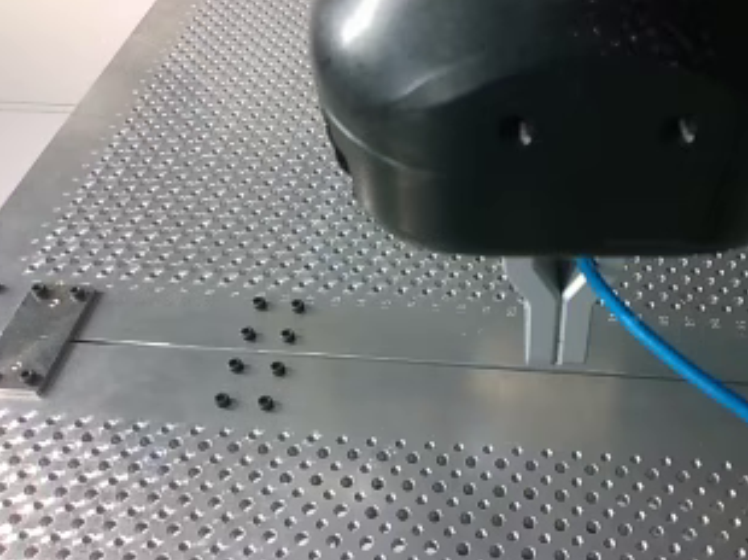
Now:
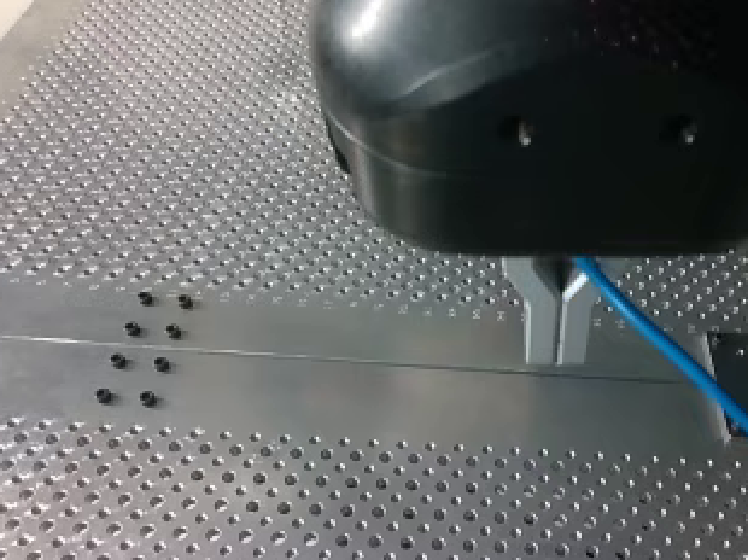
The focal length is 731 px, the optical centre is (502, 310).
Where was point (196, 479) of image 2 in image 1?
[315, 484]
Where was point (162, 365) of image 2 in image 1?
[279, 370]
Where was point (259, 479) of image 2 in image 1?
[377, 484]
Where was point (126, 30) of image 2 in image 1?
[230, 41]
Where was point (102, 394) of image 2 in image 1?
[221, 399]
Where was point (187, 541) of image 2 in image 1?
[308, 547]
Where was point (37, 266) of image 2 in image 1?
[155, 273]
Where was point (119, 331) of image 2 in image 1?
[236, 336]
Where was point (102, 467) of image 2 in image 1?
[223, 471]
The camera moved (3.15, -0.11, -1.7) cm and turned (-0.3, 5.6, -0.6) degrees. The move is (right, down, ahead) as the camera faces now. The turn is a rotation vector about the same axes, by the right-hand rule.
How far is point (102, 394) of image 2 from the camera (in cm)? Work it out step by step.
Same point in image 1: (221, 399)
Lens distortion: small
Corrected for the turn = (221, 399) rotated by (0.3, -5.6, 0.6) degrees = (135, 396)
Parallax in x = 135 - 102 = 33 px
Pixels from centre = 135 - 502 = -367 px
Depth = (focal length * move right - pixels from centre * move ahead) / parallax = (731 * 3.15 - (-367) * (-1.7)) / 33 = (2302.65 - 623.9) / 33 = 1678.75 / 33 = 50.9 cm
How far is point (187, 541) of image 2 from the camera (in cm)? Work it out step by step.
Same point in image 1: (308, 547)
Lens distortion: small
Corrected for the turn = (308, 547) rotated by (0.3, -5.6, 0.6) degrees = (227, 548)
Parallax in x = 227 - 187 = 40 px
Pixels from centre = 227 - 502 = -275 px
Depth = (focal length * move right - pixels from centre * move ahead) / parallax = (731 * 3.15 - (-275) * (-1.7)) / 40 = (2302.65 - 467.5) / 40 = 1835.15 / 40 = 45.9 cm
